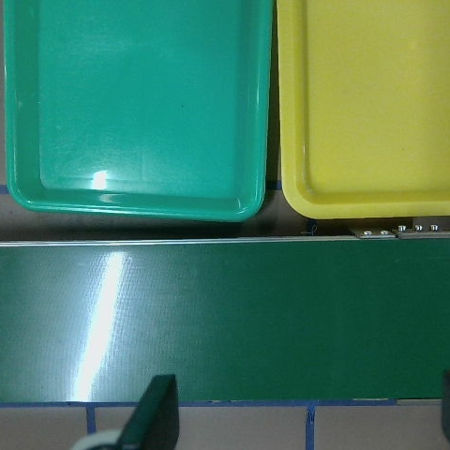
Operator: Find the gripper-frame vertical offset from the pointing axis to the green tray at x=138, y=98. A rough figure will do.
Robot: The green tray at x=138, y=98 is 159 mm up.
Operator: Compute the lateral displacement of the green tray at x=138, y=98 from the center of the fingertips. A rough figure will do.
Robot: 150 mm to the left, more or less.
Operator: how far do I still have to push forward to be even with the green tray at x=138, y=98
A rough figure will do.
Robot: Roughly 290 mm ahead of the tips.
